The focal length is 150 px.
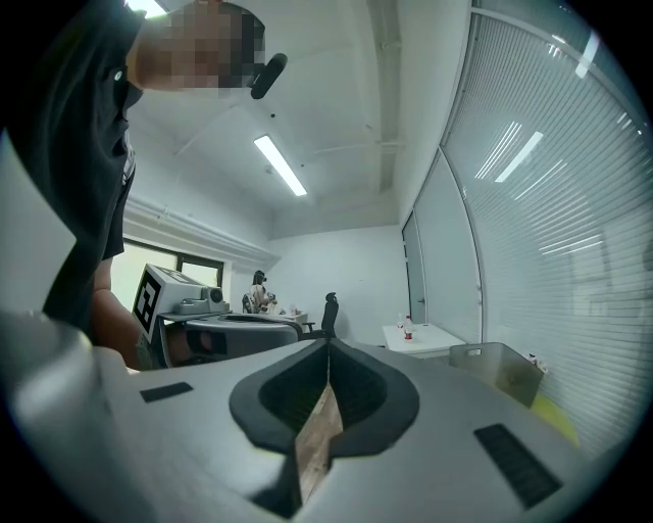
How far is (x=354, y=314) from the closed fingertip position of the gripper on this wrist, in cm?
291.8

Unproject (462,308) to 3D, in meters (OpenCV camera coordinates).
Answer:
(1.066, 0.367, 0.970)

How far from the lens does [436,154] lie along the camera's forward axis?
1.075 metres

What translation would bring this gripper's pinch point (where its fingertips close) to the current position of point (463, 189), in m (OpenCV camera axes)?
(0.976, -0.577, 0.727)

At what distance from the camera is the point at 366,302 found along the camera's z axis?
2.808m

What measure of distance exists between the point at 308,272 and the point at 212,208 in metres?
2.164

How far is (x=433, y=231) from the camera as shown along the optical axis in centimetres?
147.9

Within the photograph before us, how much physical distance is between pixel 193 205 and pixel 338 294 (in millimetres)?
2931

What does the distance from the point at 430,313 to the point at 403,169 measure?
2120mm

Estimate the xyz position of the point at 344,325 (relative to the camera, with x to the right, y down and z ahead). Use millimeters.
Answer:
(309, 1203, 2838)

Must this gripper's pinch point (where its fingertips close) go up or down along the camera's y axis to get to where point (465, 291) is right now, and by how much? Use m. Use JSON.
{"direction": "down", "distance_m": 0.167}

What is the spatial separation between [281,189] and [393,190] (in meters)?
2.396

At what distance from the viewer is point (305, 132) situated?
6.136 feet

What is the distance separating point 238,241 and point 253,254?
2.035 ft

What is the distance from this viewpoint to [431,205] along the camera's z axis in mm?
1445

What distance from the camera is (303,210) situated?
354.6 cm

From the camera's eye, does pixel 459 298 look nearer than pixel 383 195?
Yes

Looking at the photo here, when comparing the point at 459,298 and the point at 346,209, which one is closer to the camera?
the point at 459,298

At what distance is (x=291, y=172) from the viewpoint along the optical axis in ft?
6.286

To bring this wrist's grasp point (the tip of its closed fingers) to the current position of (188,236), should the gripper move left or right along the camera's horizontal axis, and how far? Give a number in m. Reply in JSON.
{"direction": "left", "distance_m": 2.086}

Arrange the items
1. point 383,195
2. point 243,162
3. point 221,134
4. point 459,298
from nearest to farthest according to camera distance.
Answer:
point 459,298 < point 221,134 < point 243,162 < point 383,195

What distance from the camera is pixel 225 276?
2686 mm

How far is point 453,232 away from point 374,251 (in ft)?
6.138

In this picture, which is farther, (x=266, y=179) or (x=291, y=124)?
(x=266, y=179)

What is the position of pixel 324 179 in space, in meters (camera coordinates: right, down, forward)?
(-0.066, -1.672, 2.875)

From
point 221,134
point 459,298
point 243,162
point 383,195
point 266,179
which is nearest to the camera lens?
point 459,298

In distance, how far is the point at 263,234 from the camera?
3.434 m
